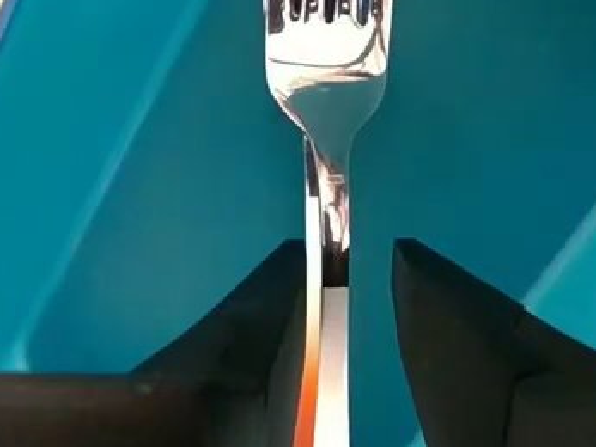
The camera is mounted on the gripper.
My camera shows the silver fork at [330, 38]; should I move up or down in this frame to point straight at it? up
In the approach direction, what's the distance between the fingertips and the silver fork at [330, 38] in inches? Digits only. 0.7
